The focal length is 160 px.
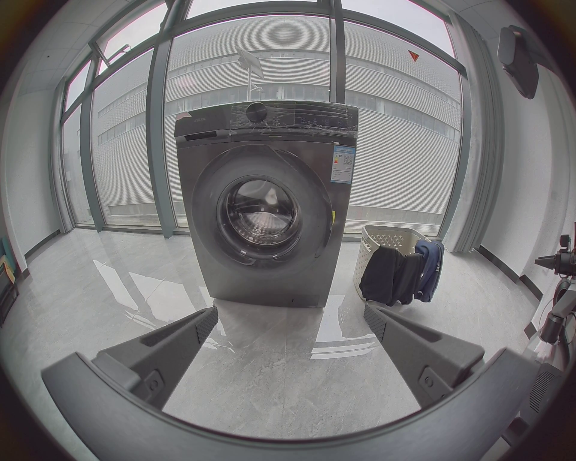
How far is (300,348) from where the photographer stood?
53.7cm

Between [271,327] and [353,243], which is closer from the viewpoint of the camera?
[271,327]

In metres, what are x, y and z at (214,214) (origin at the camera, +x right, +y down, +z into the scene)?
(-0.251, -0.054, 0.506)

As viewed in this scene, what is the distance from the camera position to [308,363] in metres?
0.479

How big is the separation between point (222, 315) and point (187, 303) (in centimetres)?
22.0

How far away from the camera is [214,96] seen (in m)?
0.905

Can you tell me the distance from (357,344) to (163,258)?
136.4 cm

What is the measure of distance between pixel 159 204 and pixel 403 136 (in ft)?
7.278

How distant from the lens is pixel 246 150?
16.65 inches

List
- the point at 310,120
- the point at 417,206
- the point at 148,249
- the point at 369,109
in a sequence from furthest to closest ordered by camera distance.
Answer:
the point at 417,206 → the point at 148,249 → the point at 369,109 → the point at 310,120

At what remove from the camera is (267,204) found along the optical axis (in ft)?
1.697

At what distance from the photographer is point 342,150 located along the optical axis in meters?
0.411

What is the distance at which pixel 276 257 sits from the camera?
1.869 feet

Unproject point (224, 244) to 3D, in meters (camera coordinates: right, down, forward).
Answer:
(-0.237, 0.054, 0.562)

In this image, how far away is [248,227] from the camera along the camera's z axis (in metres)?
0.559

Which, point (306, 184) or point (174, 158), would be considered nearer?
point (306, 184)

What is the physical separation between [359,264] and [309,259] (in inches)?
16.02

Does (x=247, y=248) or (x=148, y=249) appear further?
(x=148, y=249)

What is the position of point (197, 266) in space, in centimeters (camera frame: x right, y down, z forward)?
(-62.1, 24.8, 97.2)

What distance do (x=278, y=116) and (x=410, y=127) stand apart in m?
1.366

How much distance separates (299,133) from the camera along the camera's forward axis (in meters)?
0.394

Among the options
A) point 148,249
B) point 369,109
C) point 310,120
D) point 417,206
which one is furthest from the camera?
point 417,206

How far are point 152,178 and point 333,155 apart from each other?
145.9 centimetres
